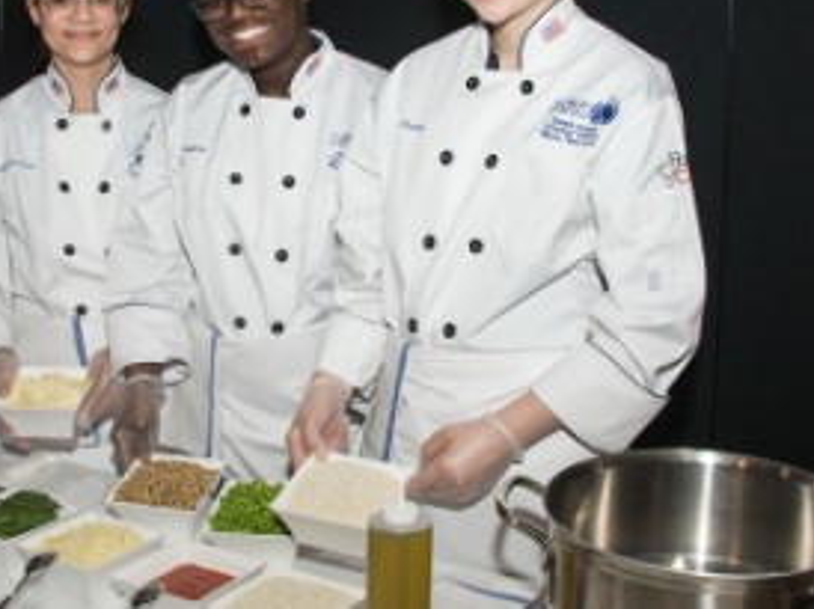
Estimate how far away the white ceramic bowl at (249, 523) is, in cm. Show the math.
Opposite edges: (202, 538), (292, 538)
Actual span ≈ 11.7 cm
Apparent span = 292 - 202 = 90 px
Focal length ≈ 1070 px
Distance = focal length × actual span / apparent span = 1070 × 11.7 / 90 = 139.1 cm
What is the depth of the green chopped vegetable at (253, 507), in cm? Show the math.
Opposite edges: (209, 528), (286, 528)
Actual span ≈ 10.4 cm
Apparent span = 286 - 209 = 77 px
Distance = focal length × actual span / apparent span = 1070 × 10.4 / 77 = 144.5 cm
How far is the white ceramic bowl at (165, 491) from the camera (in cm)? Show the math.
Opposite edges: (117, 481), (207, 514)
Actual span ≈ 13.1 cm
Apparent span = √((207 - 117)² + (514 - 481)²) = 96 px
Distance = focal length × actual span / apparent span = 1070 × 13.1 / 96 = 146.0 cm
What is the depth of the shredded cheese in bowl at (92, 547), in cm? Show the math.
Opposite edges: (39, 548), (145, 540)
Actual span ≈ 13.8 cm
Apparent span = √((145 - 39)² + (548 - 540)²) = 106 px
Distance = focal length × actual span / apparent span = 1070 × 13.8 / 106 = 139.3 cm
